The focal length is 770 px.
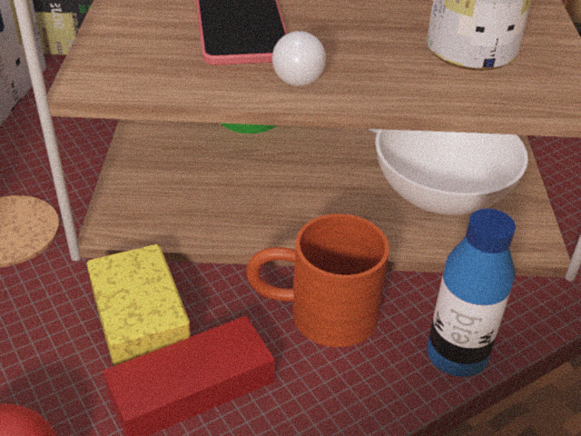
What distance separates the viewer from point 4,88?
79.2cm

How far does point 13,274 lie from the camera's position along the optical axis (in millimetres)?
638

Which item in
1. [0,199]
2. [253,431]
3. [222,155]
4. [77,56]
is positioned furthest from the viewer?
[222,155]

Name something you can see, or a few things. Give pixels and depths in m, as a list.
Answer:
- bowl (450, 168): 0.738 m
- bottle (473, 295): 0.516 m
- mug (325, 294): 0.554 m
- block (189, 377): 0.533 m

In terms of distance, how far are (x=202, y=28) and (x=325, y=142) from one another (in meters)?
0.197

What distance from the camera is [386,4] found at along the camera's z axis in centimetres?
68.7

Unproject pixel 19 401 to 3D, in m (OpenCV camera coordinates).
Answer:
(-0.192, 0.130, 0.545)

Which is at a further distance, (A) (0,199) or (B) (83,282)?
(A) (0,199)

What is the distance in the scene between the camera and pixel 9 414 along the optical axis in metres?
0.463

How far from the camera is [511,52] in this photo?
0.599 meters

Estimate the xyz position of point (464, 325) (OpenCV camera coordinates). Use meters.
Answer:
(0.121, 0.075, 0.536)

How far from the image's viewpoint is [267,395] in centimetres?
55.5

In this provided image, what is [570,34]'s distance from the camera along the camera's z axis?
0.654 metres

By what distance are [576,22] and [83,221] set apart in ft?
2.077

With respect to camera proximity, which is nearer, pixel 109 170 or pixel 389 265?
pixel 389 265

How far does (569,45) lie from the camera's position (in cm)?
64.0

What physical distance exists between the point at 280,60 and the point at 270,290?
0.575 feet

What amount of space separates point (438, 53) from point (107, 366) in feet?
1.152
